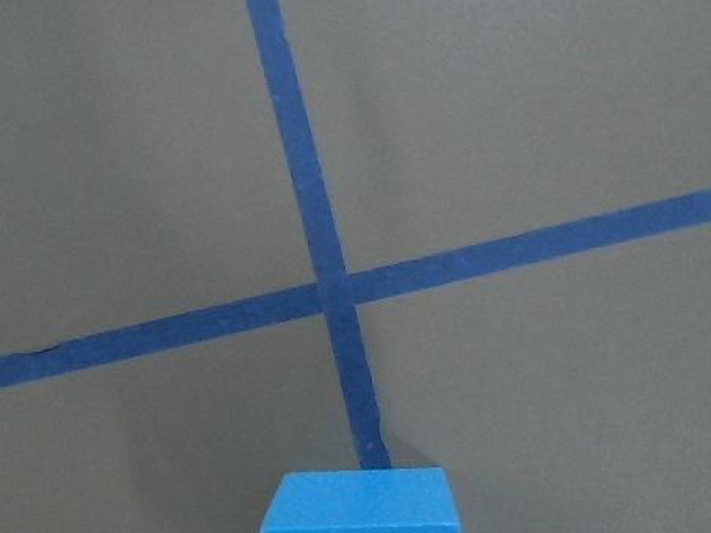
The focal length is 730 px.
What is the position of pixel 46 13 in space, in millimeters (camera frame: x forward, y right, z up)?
(230, -99, 81)

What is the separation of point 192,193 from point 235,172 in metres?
0.01

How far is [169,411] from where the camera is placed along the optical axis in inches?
9.07

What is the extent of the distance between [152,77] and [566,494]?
18.5cm

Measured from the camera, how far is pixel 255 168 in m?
0.23

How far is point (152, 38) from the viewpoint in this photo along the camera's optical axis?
22.9cm

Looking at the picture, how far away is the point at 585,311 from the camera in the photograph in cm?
22.7

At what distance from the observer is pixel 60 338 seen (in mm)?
231

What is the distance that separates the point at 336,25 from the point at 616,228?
4.27 inches

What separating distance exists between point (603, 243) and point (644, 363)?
39mm

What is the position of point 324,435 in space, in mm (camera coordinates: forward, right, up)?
(229, -10, -53)

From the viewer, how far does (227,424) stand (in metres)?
0.23

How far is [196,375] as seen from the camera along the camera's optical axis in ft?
0.76

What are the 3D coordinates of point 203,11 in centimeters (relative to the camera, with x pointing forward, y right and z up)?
(22.8, -4.8, 8.1)

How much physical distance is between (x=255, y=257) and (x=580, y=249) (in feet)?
0.33

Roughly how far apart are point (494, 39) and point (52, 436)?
0.19m

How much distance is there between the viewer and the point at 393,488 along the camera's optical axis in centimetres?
20.7

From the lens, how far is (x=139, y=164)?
23.0 cm
